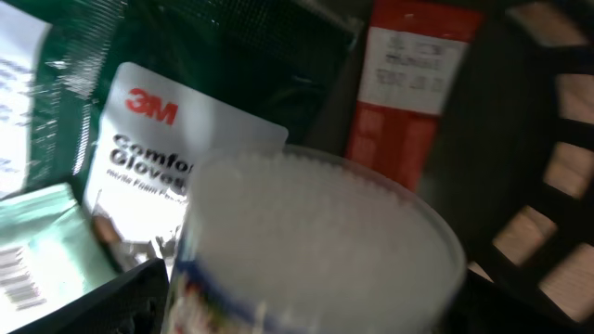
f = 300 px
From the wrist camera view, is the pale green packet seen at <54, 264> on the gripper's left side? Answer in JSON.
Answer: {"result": true}
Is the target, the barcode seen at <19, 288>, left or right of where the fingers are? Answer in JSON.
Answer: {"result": "left"}
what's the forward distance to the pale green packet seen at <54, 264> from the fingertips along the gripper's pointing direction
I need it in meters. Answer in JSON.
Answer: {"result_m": 0.011}
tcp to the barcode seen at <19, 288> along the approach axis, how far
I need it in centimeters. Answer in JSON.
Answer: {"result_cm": 0.8}
